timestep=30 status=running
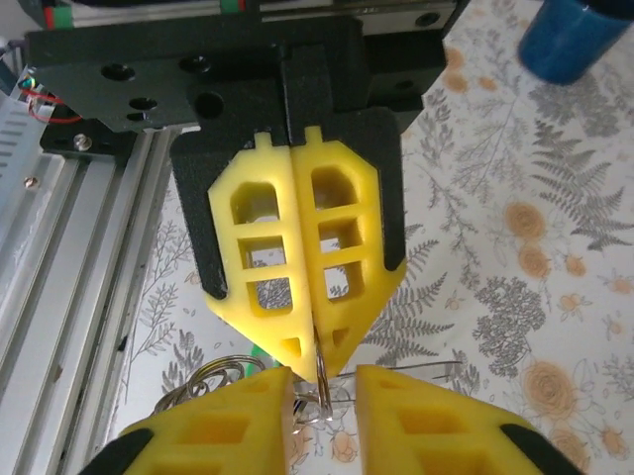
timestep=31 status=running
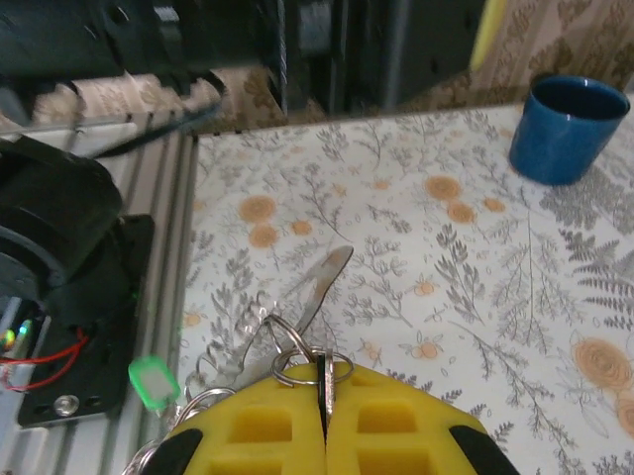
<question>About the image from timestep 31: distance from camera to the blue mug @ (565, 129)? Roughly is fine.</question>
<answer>roughly 365 millimeters</answer>
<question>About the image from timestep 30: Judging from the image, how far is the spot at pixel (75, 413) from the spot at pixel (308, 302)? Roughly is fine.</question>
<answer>roughly 239 millimeters</answer>
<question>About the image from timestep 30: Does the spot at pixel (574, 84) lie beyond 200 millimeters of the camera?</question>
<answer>yep</answer>
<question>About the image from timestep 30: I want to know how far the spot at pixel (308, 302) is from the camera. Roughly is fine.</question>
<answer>roughly 94 millimeters</answer>
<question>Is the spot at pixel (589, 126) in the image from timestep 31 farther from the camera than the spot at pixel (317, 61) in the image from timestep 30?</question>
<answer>yep</answer>
